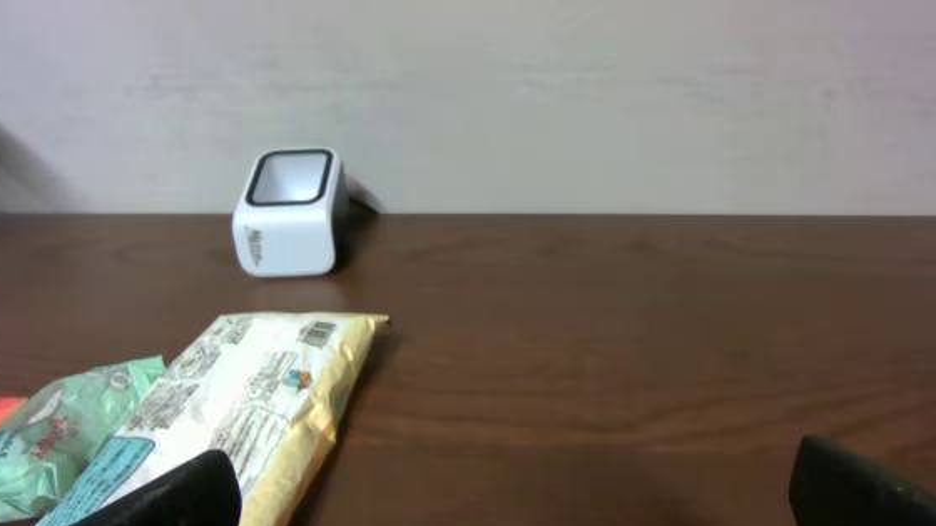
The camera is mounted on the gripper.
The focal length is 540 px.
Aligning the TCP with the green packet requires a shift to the left.
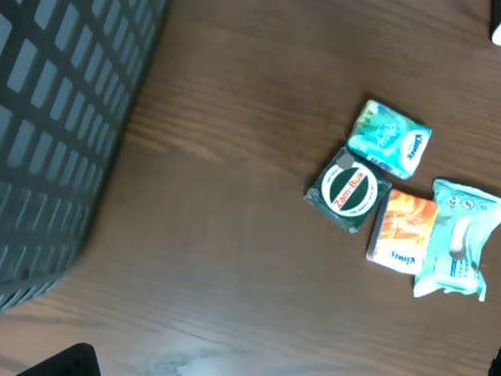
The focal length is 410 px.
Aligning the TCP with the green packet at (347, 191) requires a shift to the right.
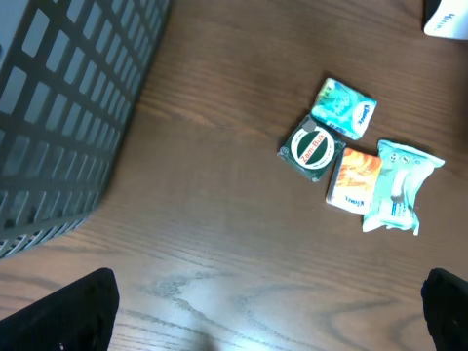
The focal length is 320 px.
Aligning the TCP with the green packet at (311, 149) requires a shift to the right.
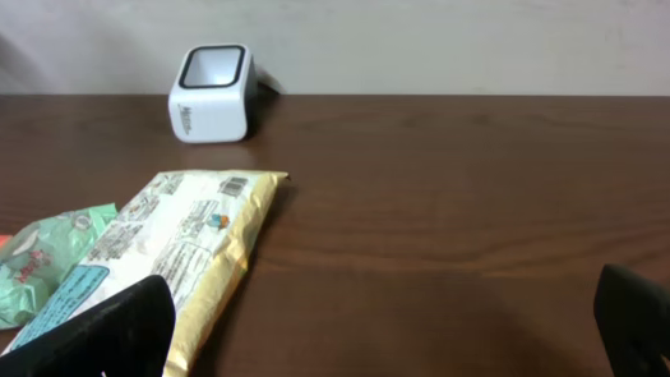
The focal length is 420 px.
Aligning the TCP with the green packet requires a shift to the left.
